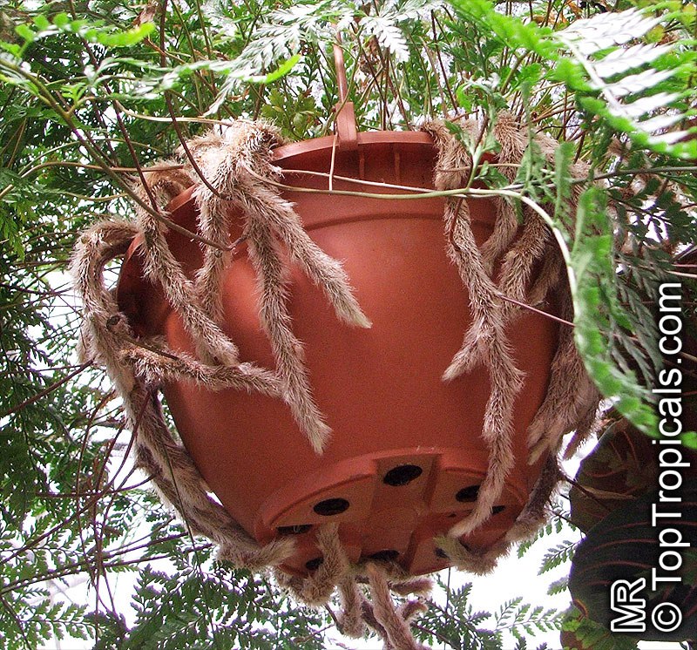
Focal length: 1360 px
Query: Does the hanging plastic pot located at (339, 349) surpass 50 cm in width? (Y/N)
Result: N.
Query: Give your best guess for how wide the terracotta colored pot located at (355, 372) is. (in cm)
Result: 20.0 cm.
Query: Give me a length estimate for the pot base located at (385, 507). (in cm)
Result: 13.2 cm.
